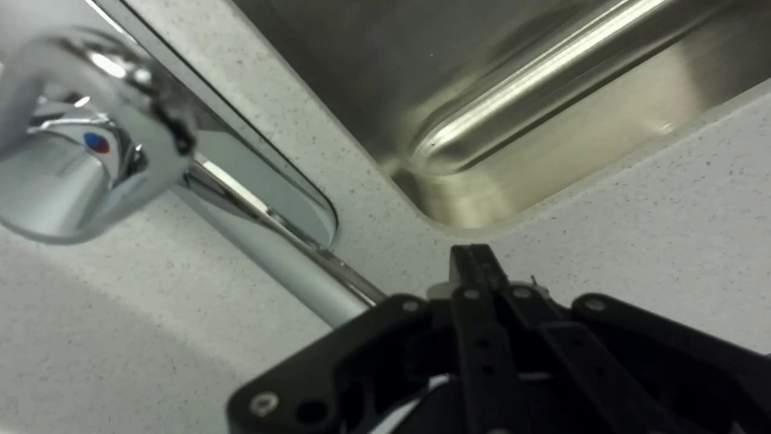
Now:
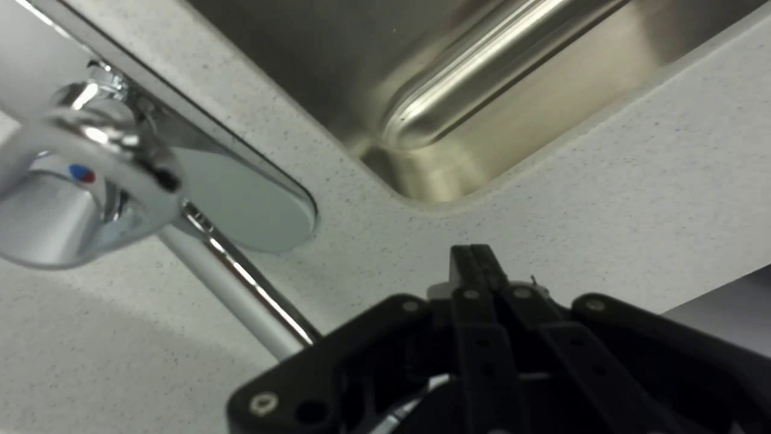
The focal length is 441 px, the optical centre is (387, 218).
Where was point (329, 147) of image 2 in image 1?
[357, 157]
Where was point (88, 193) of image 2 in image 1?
[98, 161]
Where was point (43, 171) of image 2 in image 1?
[53, 132]
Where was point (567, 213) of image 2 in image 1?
[602, 252]
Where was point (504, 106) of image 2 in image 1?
[540, 138]
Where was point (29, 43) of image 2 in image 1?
[69, 21]
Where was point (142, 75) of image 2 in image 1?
[176, 65]
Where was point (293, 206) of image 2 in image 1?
[313, 216]
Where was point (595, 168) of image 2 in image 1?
[636, 206]
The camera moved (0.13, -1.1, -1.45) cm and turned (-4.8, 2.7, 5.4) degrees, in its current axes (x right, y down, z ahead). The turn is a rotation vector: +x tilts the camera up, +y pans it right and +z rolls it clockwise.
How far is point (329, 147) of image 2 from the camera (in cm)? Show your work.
Match in image 1: (357, 157)
Lens distortion: small
With the camera's turn undone = (357, 157) rotated by (4.8, -2.7, -5.4) degrees = (328, 123)
Shift in y = 123 - 147 = -24 px
Pixels from centre = 123 - 218 = -95 px
Depth = (focal length · move down - pixels from centre · move ahead) / shift = (441 · (-1.1) - (-95) · (-1.45)) / (-24) = (-485.1 - 137.75) / (-24) = -622.85 / (-24) = 26.0 cm
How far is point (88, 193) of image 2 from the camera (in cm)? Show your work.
Match in image 1: (98, 161)
Lens distortion: small
With the camera's turn undone = (98, 161) rotated by (4.8, -2.7, -5.4) degrees = (57, 150)
Shift in y = 150 - 193 = -43 px
Pixels from centre = 150 - 218 = -68 px
Depth = (focal length · move down - pixels from centre · move ahead) / shift = (441 · (-1.1) - (-68) · (-1.45)) / (-43) = (-485.1 - 98.6) / (-43) = -583.7 / (-43) = 13.6 cm
